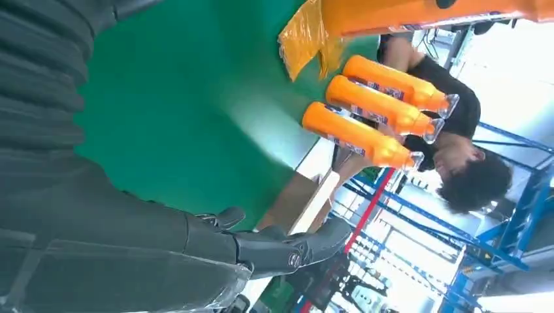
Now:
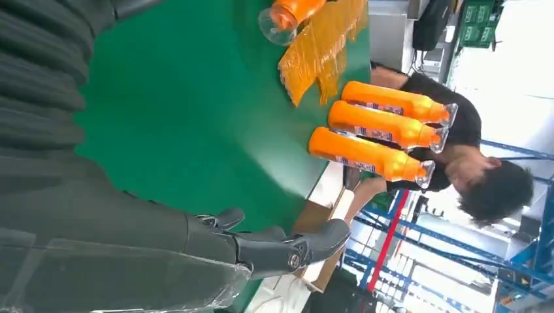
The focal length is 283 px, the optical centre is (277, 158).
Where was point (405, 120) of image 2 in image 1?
[403, 106]
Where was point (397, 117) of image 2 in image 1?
[396, 102]
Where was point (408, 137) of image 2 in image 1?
[403, 124]
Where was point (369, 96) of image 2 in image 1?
[371, 74]
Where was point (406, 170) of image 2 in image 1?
[395, 158]
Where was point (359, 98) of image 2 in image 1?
[361, 76]
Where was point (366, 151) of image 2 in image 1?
[359, 134]
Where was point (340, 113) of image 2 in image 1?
[338, 89]
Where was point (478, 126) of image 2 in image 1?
[475, 118]
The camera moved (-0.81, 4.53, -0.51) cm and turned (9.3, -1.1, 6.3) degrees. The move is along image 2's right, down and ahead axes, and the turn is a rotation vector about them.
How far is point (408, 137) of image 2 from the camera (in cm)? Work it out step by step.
Match in image 1: (403, 124)
Lens distortion: small
Corrected for the turn = (403, 124) rotated by (-9.3, 1.1, -6.3) degrees = (406, 156)
Disparity in y = 156 − 137 = 19 px
Pixels from centre = 156 − 158 = -2 px
Depth = (focal length × move down − pixels from centre × move ahead) / disparity = (283 × 4.53 − (-2) × (-0.51)) / 19 = (1281.99 − 1.02) / 19 = 1280.97 / 19 = 67.4 cm
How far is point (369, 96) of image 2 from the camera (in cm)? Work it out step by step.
Match in image 1: (371, 74)
Lens distortion: small
Corrected for the turn = (371, 74) rotated by (-9.3, 1.1, -6.3) degrees = (366, 112)
Disparity in y = 112 − 96 = 16 px
Pixels from centre = 112 − 158 = -46 px
Depth = (focal length × move down − pixels from centre × move ahead) / disparity = (283 × 4.53 − (-46) × (-0.51)) / 16 = (1281.99 − 23.46) / 16 = 1258.53 / 16 = 78.7 cm
